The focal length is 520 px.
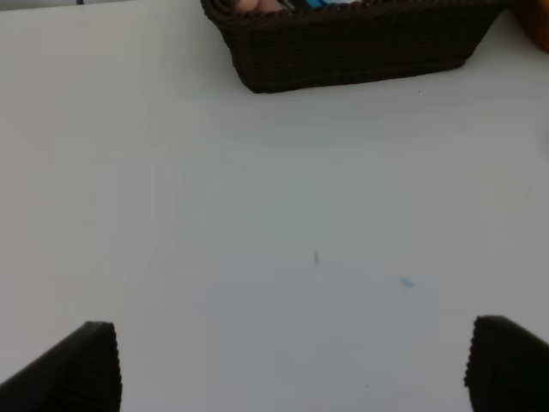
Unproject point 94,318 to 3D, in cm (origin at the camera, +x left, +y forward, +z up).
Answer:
(12.7, 36.2, -7.6)

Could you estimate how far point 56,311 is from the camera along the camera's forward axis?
1.197ft

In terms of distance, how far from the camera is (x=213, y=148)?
45.0 centimetres

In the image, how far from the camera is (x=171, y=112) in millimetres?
474

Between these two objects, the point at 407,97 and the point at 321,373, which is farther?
the point at 407,97

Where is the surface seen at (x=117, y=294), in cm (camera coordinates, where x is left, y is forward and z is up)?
(11.4, 37.2, -6.1)

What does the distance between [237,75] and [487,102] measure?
0.767 ft

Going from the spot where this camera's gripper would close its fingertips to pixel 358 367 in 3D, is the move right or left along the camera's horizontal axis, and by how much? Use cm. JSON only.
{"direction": "right", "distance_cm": 4.9}

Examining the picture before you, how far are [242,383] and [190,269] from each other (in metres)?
0.09

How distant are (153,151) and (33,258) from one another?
128 mm

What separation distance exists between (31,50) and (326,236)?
0.36 meters

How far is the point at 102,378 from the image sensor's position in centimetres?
10.3

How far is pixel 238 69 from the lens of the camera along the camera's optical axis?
458mm

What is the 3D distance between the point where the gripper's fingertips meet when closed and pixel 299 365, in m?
0.23

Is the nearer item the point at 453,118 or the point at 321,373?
the point at 321,373

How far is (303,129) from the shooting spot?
1.515ft

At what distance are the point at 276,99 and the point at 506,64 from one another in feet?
0.75

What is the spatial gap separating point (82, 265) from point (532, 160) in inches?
14.54

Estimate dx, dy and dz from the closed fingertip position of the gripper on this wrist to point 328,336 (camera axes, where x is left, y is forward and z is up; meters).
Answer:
(-0.030, 0.229, -0.056)

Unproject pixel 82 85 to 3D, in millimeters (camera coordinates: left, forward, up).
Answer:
(185, 495, 116)

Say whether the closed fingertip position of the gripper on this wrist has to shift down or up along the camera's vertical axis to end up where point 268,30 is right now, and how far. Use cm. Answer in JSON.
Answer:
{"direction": "up", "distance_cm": 16.3}

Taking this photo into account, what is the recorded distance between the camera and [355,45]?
0.43 m

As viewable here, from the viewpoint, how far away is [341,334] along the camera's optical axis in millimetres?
354

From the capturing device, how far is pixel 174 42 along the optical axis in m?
0.53
